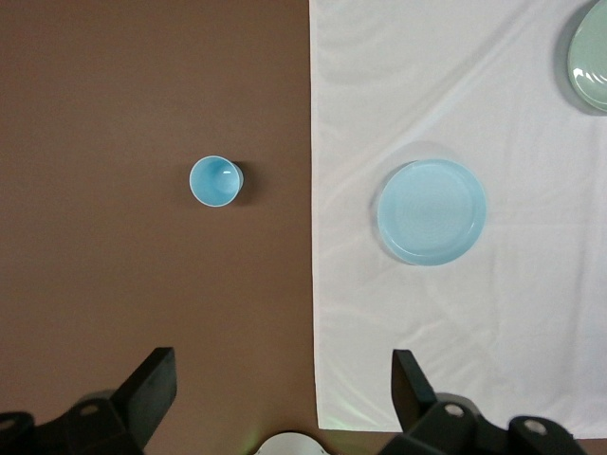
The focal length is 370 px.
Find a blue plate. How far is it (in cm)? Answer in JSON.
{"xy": [432, 211], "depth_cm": 63.1}
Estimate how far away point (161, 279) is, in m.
0.67
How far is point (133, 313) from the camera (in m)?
0.68
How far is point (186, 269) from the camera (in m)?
0.66
